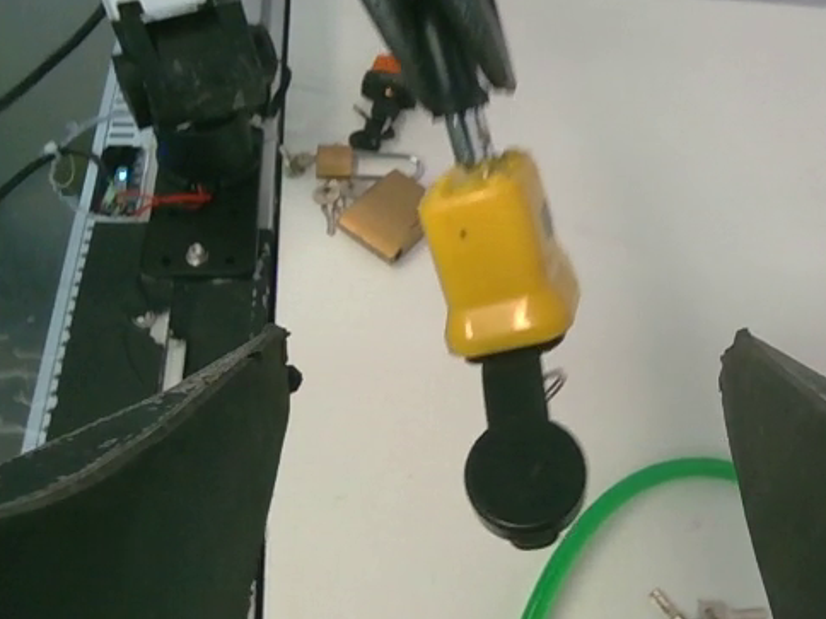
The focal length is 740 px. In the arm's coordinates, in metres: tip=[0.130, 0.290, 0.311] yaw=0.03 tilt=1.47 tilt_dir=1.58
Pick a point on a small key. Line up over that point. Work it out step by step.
Small key: at (724, 618)
Where the gripper would land: (508, 348)
Offset right in the picture ≈ 0.171 m
Offset up in the picture ≈ -0.007 m
Picture right, in the arm's axes = (cos(yaw), sin(yaw)) = (cos(0.03), sin(0.03)) = (1.000, 0.030)
Picture up, in the arm's axes = (-sin(yaw), cos(yaw)) = (-0.030, 1.000)
Move = offset right * picture right + offset up * picture up = 0.171 * (1.000, 0.030) + (-0.007) * (-0.030, 1.000) = (0.171, -0.002) m
Goal = tip + move = (0.130, 0.290) + (0.171, -0.002) = (0.301, 0.288) m
Length of the move = sqrt(0.171^2 + (-0.002)^2) = 0.171 m
Lined up already (within 0.02 m)? 0.171 >= 0.02, so no
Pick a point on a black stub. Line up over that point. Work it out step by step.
Black stub: at (528, 459)
Where the gripper would land: (508, 348)
Offset right in the picture ≈ 0.002 m
Offset up in the picture ≈ -0.025 m
Picture right, in the arm's axes = (cos(yaw), sin(yaw)) = (cos(0.03), sin(0.03)) = (1.000, 0.030)
Picture up, in the arm's axes = (-sin(yaw), cos(yaw)) = (-0.030, 1.000)
Move = offset right * picture right + offset up * picture up = 0.002 * (1.000, 0.030) + (-0.025) * (-0.030, 1.000) = (0.003, -0.025) m
Goal = tip + move = (0.130, 0.290) + (0.003, -0.025) = (0.133, 0.265) m
Length of the move = sqrt(0.003^2 + (-0.025)^2) = 0.025 m
Lined up already (within 0.02 m)? 0.025 >= 0.02, so no
